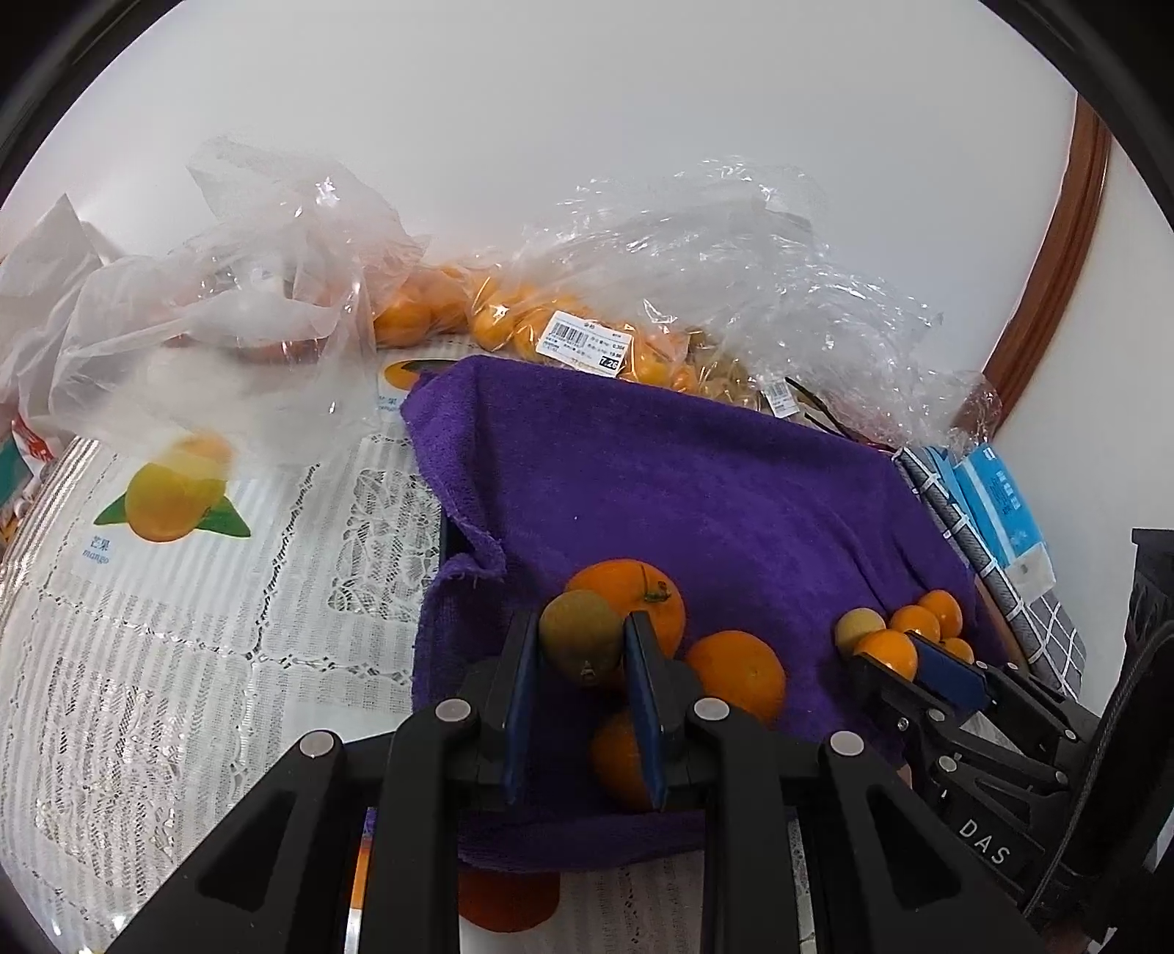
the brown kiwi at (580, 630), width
2.4 cm

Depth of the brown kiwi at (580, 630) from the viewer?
10.9 cm

